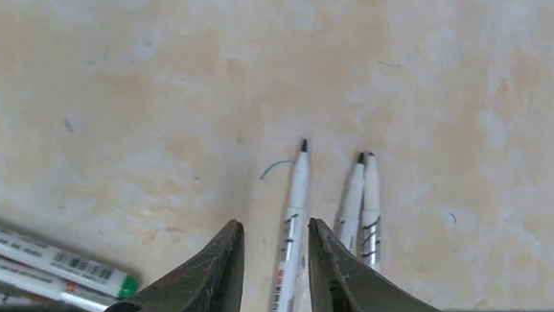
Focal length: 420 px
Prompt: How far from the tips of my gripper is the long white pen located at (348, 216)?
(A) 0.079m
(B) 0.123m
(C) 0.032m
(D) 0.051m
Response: A

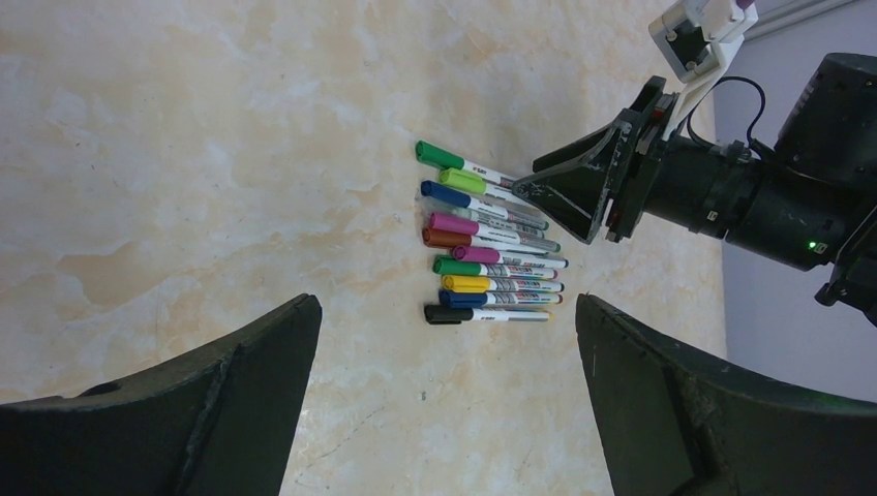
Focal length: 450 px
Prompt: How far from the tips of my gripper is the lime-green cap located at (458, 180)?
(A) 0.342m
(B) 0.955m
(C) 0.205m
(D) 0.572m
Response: C

